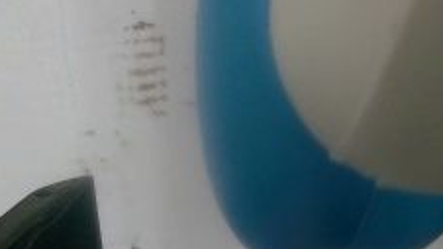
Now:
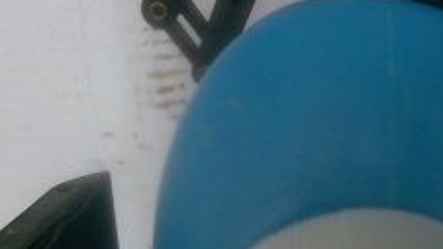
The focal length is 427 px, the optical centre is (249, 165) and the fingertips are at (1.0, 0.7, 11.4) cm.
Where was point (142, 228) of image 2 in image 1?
[124, 226]
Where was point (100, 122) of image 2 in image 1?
[81, 120]
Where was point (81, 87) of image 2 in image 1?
[61, 86]
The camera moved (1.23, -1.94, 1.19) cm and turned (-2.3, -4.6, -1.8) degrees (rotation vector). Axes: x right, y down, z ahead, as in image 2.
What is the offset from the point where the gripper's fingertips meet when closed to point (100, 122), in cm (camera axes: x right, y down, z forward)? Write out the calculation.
Match in image 1: (81, 120)
Lens distortion: small
With the camera's turn undone = (81, 120) rotated by (2.3, 4.6, 1.8) degrees = (120, 99)
Parallax in y = 99 - 122 = -23 px
Pixels from centre = 99 - 165 = -66 px
Depth = (focal length × move down - pixels from centre × move ahead) / parallax = (427 × (-1.94) - (-66) × 1.19) / (-23) = (-828.38 - (-78.54)) / (-23) = -749.84 / (-23) = 32.6 cm
Right of the camera = (x - centre x) × depth / focal length = (100 - 249) × 32.6 / 427 = -11.4 cm
Down from the camera = (y - centre y) × depth / focal length = (122 - 165) × 32.6 / 427 = -3.3 cm
From the fingertips = (right, down, depth) - fingertips = (-11.4, -3.3, 32.6) - (1.0, 0.7, 11.4) = (-12.4, -4.0, 21.2) cm
Is that point where the fingertips would close? no
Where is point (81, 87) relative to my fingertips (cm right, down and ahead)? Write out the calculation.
Match in image 1: (61, 86)
Lens distortion: small
With the camera's turn undone = (61, 86) rotated by (2.3, 4.6, 1.8) degrees = (102, 66)
Parallax in x = 102 - 81 = 21 px
Pixels from centre = 102 - 249 = -147 px
Depth = (focal length × move right - pixels from centre × move ahead) / parallax = (427 × 1.23 - (-147) × 1.19) / 21 = (525.21 - (-174.93)) / 21 = 700.14 / 21 = 33.3 cm
Right of the camera = (x - centre x) × depth / focal length = (81 - 249) × 33.3 / 427 = -13.1 cm
Down from the camera = (y - centre y) × depth / focal length = (87 - 165) × 33.3 / 427 = -6.1 cm
From the fingertips = (right, down, depth) - fingertips = (-13.1, -6.1, 33.3) - (1.0, 0.7, 11.4) = (-14.1, -6.8, 21.9) cm
Is that point where the fingertips would close? no
